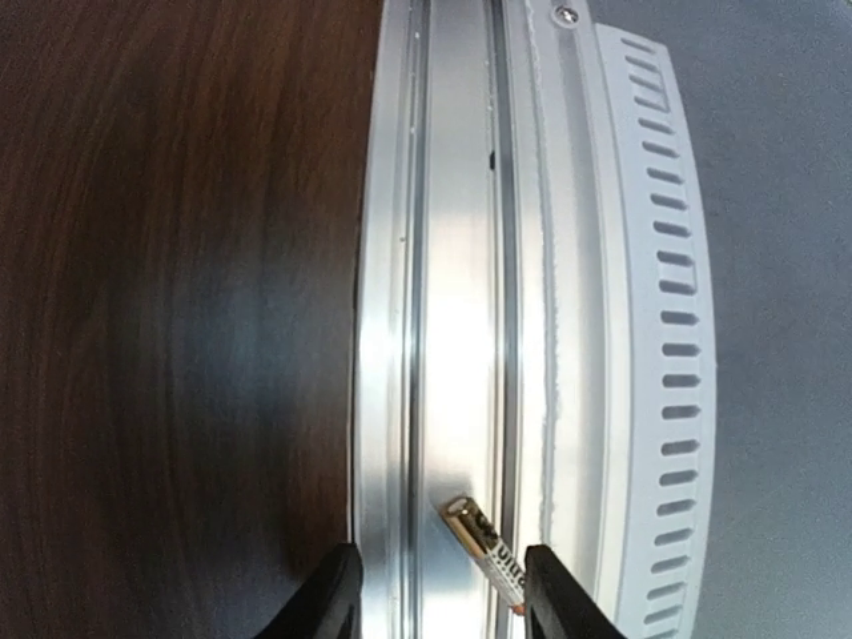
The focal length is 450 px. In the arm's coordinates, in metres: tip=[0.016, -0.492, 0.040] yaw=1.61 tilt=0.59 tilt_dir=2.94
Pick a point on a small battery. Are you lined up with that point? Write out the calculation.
Small battery: at (462, 515)
Going straight down, the gripper lands at: (424, 526)
Error right in the image ≈ 0.011 m
Error up in the image ≈ 0.004 m
Image right, in the arm's axes = (cos(yaw), sin(yaw)) = (cos(1.61), sin(1.61)) = (-0.039, 0.999)
Image up, in the arm's axes = (-sin(yaw), cos(yaw)) = (-0.999, -0.039)
Move = error right * image right + error up * image up = 0.011 * (-0.039, 0.999) + 0.004 * (-0.999, -0.039) = (-0.004, 0.011) m
New position = tip + move = (0.016, -0.492) + (-0.004, 0.011) = (0.012, -0.481) m
Distance to move = sqrt((-0.004)^2 + 0.011^2) = 0.012 m
Lined up (within 0.02 m)? 0.012 < 0.02, so yes
